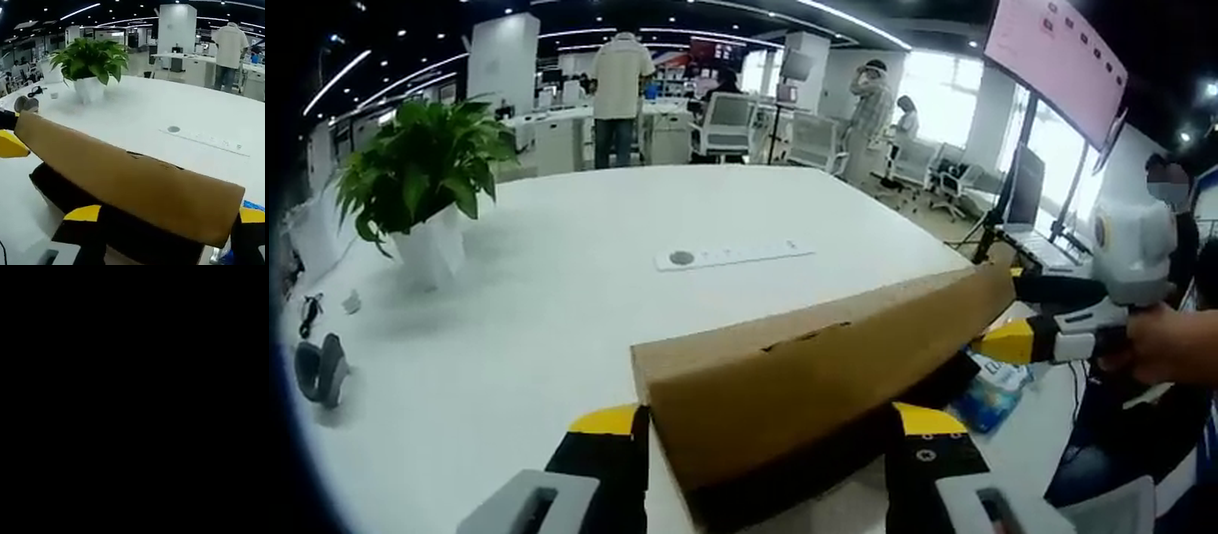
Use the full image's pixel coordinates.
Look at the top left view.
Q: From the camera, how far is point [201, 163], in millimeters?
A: 372 mm
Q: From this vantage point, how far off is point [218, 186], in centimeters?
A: 7.9 cm
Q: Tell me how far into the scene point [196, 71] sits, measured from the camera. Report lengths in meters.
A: 2.814 m
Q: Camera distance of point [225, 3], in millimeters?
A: 3338 mm
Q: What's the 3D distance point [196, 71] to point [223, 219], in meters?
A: 3.209 m
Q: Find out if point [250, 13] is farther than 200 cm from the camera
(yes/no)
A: Yes
